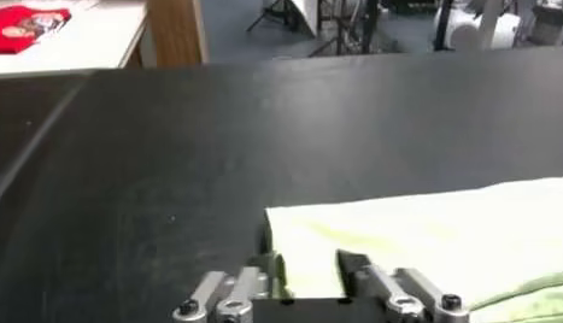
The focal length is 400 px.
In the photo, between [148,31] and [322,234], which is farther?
[148,31]

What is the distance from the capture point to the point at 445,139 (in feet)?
1.469

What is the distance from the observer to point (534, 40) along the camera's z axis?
3.010 meters

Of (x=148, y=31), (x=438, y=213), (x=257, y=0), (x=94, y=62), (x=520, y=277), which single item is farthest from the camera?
(x=257, y=0)

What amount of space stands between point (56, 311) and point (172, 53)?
1.012 metres

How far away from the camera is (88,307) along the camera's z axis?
278 millimetres

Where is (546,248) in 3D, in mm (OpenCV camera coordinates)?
(196, 64, 284)

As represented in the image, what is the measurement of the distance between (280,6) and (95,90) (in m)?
3.412

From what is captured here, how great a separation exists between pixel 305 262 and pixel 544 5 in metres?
3.452

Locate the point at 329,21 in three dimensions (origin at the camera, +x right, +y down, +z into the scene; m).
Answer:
(0.419, -1.210, 3.424)

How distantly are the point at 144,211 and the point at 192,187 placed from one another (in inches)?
1.97

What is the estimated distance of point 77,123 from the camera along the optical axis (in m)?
0.490

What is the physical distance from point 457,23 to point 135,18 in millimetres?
2438

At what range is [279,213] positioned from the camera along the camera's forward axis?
32.7cm

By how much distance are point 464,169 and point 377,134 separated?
0.338 feet

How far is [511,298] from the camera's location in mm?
264

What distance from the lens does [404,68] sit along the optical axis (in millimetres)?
611

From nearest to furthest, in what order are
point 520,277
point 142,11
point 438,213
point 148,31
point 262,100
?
point 520,277, point 438,213, point 262,100, point 142,11, point 148,31

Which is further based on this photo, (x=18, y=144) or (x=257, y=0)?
(x=257, y=0)

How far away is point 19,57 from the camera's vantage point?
26.93 inches

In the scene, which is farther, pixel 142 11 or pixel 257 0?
pixel 257 0

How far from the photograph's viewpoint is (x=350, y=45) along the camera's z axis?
8.034ft

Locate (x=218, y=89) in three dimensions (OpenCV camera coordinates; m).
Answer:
(-0.087, -0.100, 0.558)
